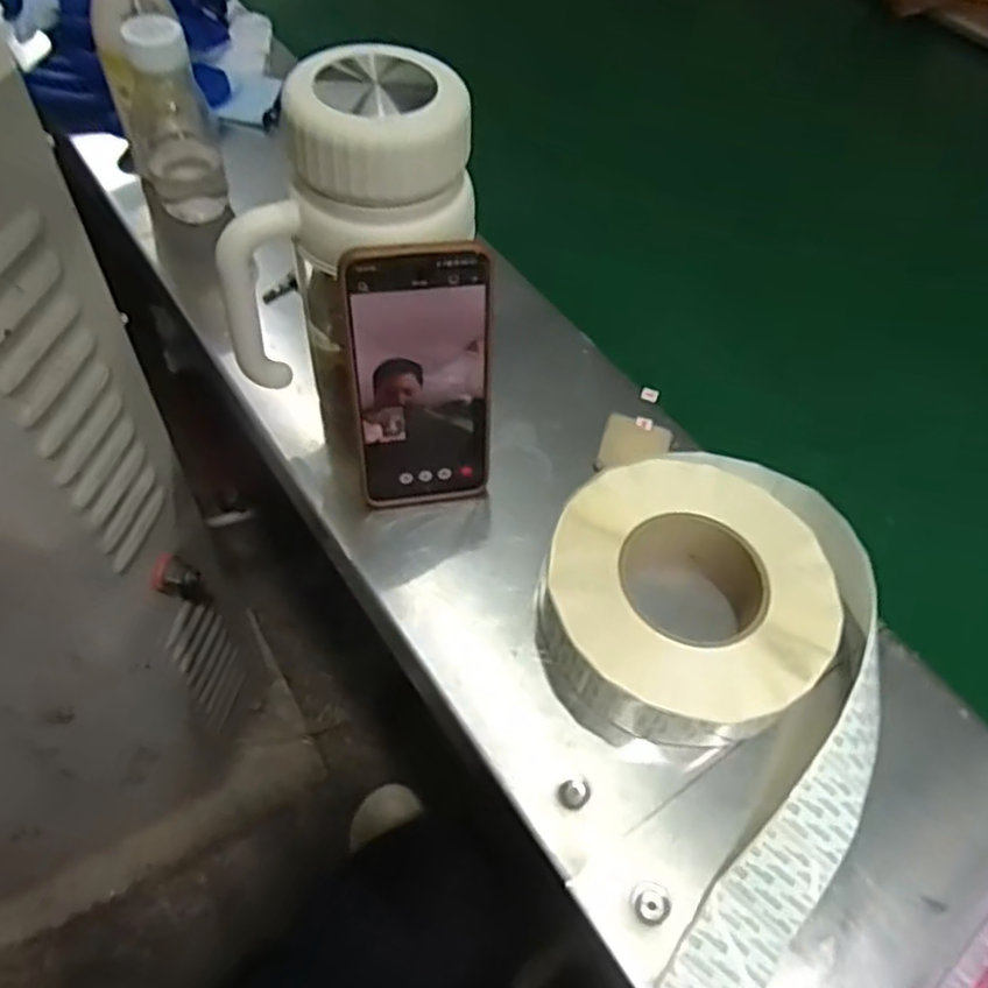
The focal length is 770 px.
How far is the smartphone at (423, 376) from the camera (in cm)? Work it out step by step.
Edges: (415, 245), (435, 501)
Actual span across the view ≈ 14.1 cm
Apparent span = √((435 − 415)² + (501 − 245)²) = 257 px
Distance from the camera = focal length × actual span ÷ apparent span = 770 × 14.1 ÷ 257 = 42.2 cm
